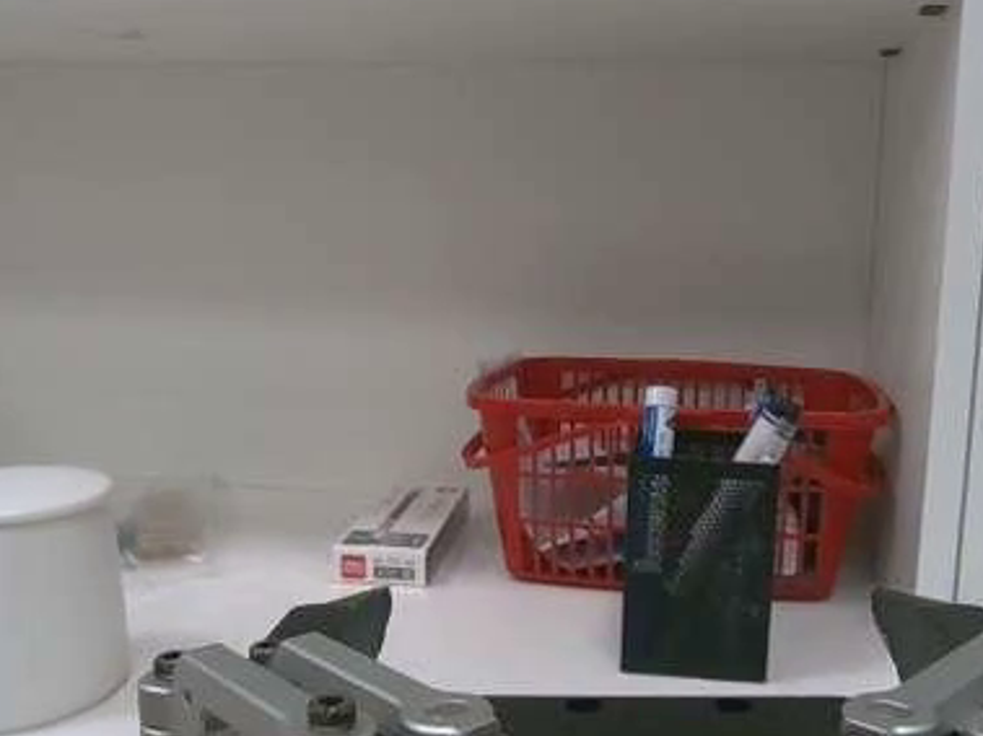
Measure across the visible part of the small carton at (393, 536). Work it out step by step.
Real size ≈ 7.1 cm
Endpoints: (343, 536), (455, 536)
Size in the image = 455 − 343 = 112 px
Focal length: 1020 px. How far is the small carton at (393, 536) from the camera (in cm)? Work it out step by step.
Depth = focal length × real size ÷ size in the image = 1020 × 7.1 ÷ 112 = 64.7 cm
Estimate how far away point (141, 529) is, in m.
0.647
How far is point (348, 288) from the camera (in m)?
0.768
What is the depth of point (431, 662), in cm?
50.3
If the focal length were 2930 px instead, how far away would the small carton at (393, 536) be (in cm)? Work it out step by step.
Depth = focal length × real size ÷ size in the image = 2930 × 7.1 ÷ 112 = 185.7 cm
